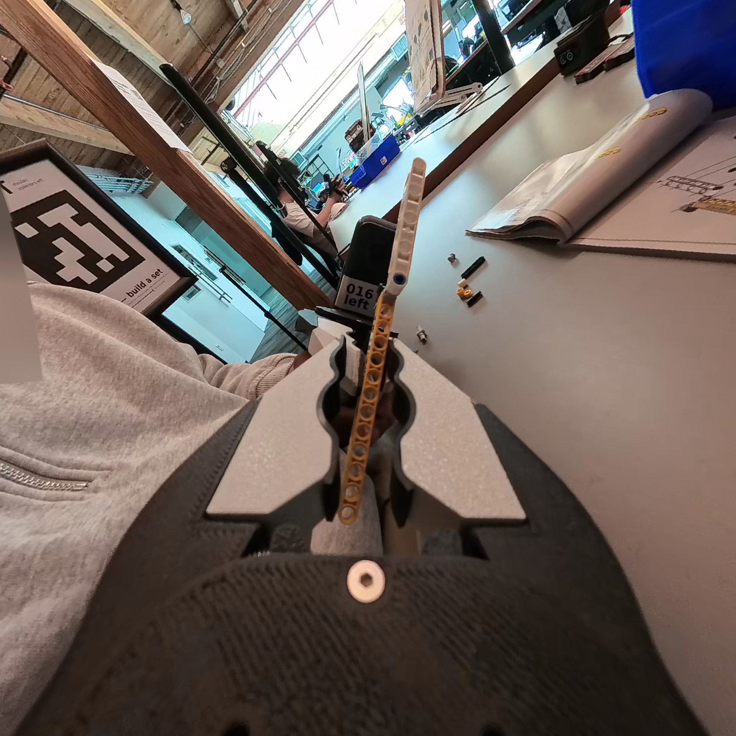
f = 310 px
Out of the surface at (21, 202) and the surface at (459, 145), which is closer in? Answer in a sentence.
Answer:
The nearer one is the surface at (21, 202).
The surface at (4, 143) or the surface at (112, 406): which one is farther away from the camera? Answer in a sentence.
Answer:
That's the surface at (4, 143).
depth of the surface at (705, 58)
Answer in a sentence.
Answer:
The depth is 22.0 centimetres.
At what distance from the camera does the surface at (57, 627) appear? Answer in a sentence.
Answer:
It's about 12.8 centimetres away.
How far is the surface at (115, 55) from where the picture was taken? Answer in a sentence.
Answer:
That's 342.0 centimetres.
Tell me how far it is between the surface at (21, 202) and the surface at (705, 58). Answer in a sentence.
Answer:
I get 84.4 centimetres.
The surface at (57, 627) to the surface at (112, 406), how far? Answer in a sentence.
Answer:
I get 14.0 centimetres.
